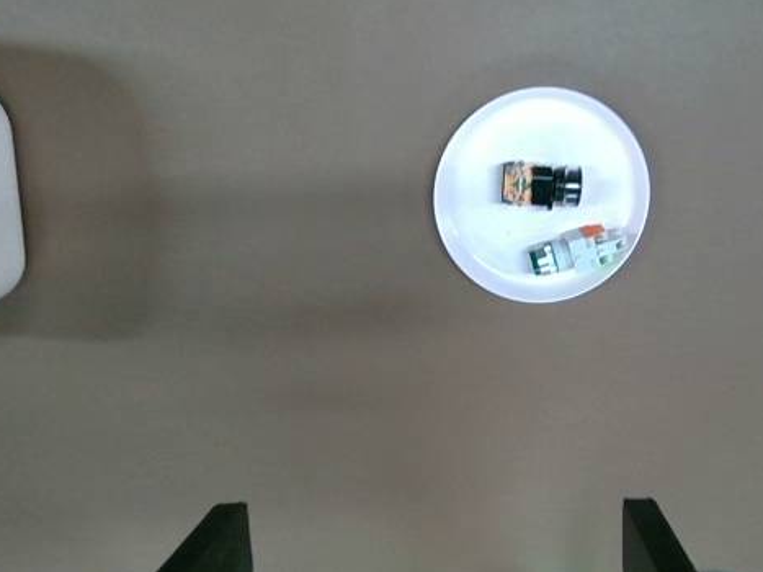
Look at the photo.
Q: Guess how far the white plate at (544, 125) is from the lens.
A: 52.9 centimetres
Q: How far left or right should I steer the arm to line up with the white plate at (544, 125)?
A: 7.1 centimetres right
